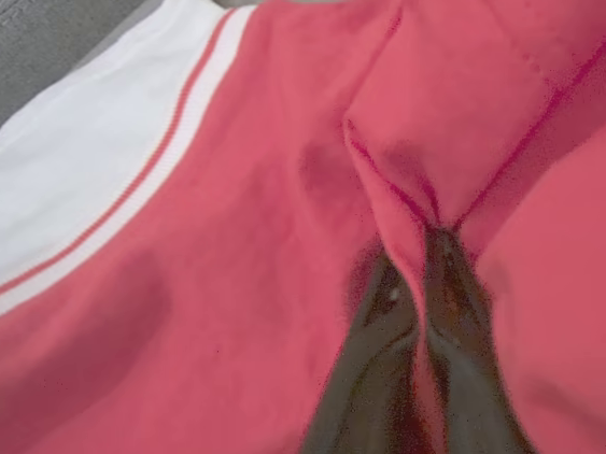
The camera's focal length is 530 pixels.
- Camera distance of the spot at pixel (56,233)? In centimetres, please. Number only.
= 15.3
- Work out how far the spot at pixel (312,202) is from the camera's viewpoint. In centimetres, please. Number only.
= 11.8
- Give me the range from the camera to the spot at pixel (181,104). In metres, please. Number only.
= 0.156
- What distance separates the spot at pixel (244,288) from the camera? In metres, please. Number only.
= 0.119
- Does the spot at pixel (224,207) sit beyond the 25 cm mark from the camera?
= no
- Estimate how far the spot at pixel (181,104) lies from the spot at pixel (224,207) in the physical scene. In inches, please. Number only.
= 1.8
